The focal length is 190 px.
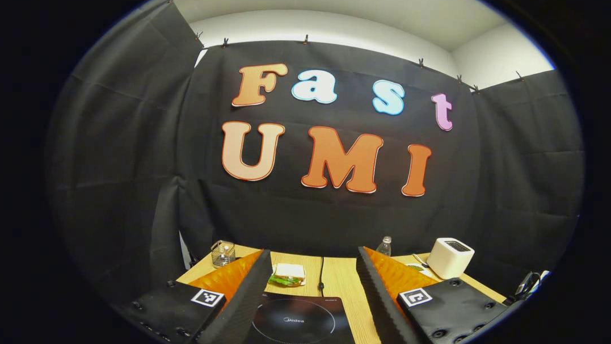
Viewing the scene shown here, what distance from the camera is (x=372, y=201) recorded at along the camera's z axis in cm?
77.4

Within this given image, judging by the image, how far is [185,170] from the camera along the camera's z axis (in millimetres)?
804

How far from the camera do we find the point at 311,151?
822 millimetres

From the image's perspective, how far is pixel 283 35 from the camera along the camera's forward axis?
2.759 feet

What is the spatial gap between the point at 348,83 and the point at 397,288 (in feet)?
3.10

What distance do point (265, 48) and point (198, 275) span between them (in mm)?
1283

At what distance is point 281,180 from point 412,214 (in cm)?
66.8

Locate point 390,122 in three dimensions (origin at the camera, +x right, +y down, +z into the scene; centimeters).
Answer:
(40.4, -26.7, 77.3)

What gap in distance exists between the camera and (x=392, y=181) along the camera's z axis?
2.502ft

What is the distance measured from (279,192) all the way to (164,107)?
788 mm

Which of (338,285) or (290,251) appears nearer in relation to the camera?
(338,285)

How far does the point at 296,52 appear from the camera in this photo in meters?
0.80

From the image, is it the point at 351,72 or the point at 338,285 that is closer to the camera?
the point at 338,285

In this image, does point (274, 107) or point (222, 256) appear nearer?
point (222, 256)

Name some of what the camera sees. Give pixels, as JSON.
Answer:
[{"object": "white wall", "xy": [341, 30]}]

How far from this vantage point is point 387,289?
0.239ft

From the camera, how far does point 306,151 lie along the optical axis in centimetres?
82.2

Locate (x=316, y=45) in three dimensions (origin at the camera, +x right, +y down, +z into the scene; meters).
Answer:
(0.058, -0.817, 0.796)
